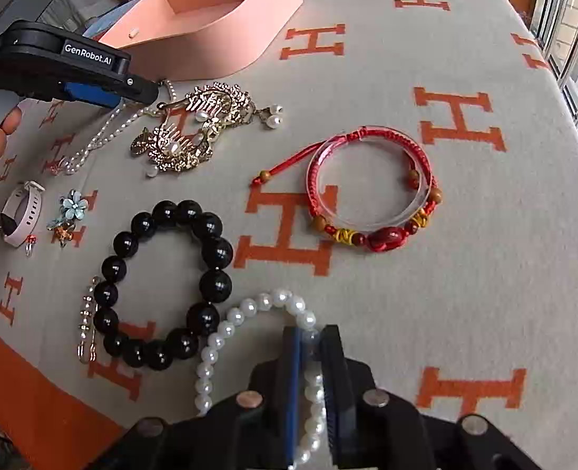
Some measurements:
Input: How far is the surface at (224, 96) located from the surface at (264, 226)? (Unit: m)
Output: 0.102m.
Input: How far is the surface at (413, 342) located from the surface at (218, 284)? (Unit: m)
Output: 0.084m.
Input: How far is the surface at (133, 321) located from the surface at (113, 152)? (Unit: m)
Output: 0.138m.
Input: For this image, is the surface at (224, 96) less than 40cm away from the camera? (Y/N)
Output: Y.
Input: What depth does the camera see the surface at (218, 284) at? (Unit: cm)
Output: 13.6cm.
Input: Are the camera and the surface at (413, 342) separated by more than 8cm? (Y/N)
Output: Y.
